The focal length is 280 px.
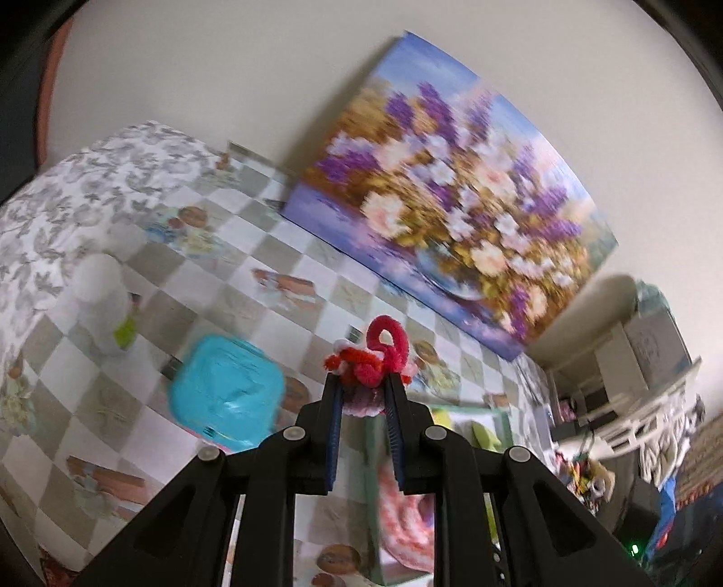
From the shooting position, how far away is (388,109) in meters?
0.344

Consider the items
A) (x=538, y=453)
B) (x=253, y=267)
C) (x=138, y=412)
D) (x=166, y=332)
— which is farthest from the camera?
(x=538, y=453)

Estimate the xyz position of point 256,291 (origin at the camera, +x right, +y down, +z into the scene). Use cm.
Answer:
(-13.5, -2.5, 34.3)

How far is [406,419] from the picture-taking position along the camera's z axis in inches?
3.41

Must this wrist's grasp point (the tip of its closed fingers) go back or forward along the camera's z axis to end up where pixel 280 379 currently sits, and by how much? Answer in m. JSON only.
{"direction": "forward", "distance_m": 0.085}

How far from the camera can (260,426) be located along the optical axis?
182 mm

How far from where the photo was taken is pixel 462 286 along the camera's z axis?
48.9 centimetres

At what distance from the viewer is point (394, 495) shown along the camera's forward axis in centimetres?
24.0

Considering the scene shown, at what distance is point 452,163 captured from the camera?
380 millimetres

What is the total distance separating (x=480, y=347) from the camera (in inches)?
21.26

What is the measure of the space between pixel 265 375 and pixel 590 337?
86.1cm

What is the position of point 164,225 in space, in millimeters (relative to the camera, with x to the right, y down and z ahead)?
(-280, -120, 311)

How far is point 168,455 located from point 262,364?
0.457 feet

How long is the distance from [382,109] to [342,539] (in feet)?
1.870

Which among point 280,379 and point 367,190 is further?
point 367,190

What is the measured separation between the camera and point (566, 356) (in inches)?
26.17

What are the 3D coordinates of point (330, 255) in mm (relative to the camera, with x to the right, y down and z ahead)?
(-50, -90, 453)

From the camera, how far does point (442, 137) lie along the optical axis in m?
0.360

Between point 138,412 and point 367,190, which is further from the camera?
point 367,190

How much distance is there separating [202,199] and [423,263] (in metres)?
0.394

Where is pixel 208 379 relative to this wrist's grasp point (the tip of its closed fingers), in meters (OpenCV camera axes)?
(-0.111, 0.016, 0.046)

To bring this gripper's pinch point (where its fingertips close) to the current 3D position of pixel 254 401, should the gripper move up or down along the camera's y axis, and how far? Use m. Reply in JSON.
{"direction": "down", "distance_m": 0.033}

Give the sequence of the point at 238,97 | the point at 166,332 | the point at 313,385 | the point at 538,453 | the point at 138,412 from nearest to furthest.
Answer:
the point at 138,412
the point at 166,332
the point at 313,385
the point at 238,97
the point at 538,453

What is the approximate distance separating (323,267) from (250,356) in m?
0.249

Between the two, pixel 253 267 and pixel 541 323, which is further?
pixel 541 323

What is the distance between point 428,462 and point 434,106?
45.6cm

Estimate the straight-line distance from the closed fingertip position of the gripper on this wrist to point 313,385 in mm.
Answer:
199
